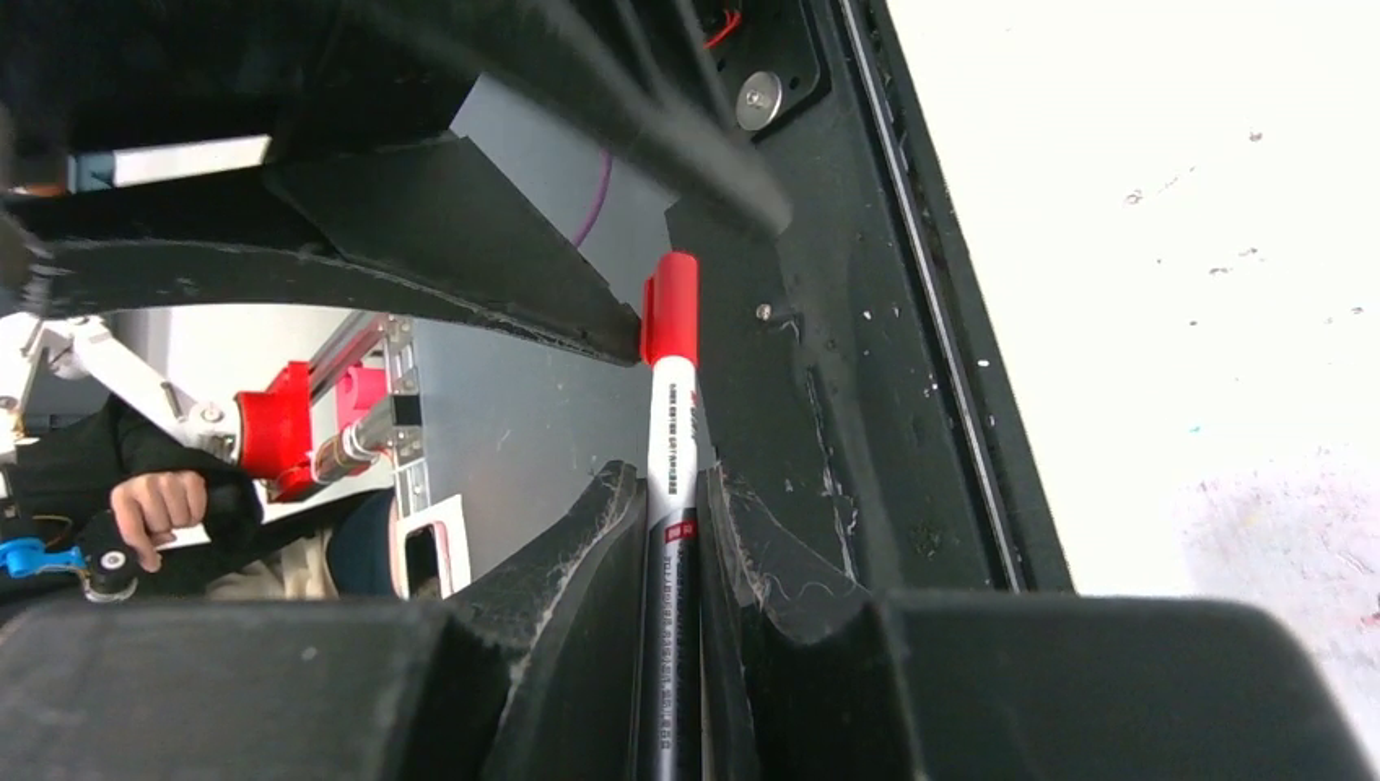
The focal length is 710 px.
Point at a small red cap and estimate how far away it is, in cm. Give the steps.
Position in the image: (672, 285)
Opposite edges: (644, 309), (697, 310)
Size in the image = √((697 − 644)² + (310 − 309)²) = 53 px
Physical size ≈ 1.4 cm
Distance = focal length × physical size ÷ size in the image = 710 × 1.4 ÷ 53 = 18.8 cm
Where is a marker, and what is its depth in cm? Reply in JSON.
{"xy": [668, 695], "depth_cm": 10.2}
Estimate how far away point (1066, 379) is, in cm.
25.3
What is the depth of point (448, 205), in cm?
15.3
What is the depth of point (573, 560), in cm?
8.9
